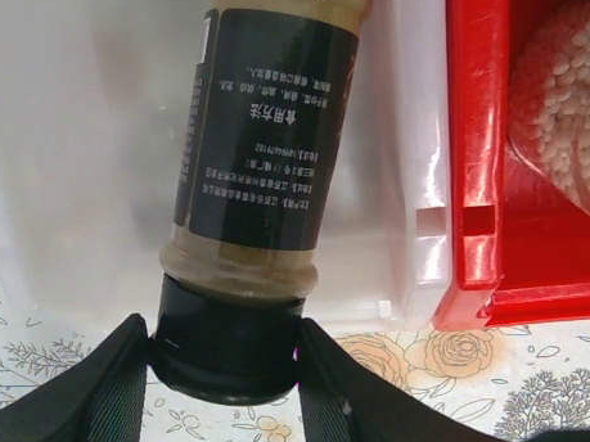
Input: Relative to where the hand is now, is the red tray @ column 545, row 267 left or right? Tell me briefly.
Output: I'm going with right.
Input: How far in the gripper's pointing direction does the red tray @ column 545, row 267 lie beyond the fingertips? Tell me briefly.
Output: Estimated 0.024 meters.
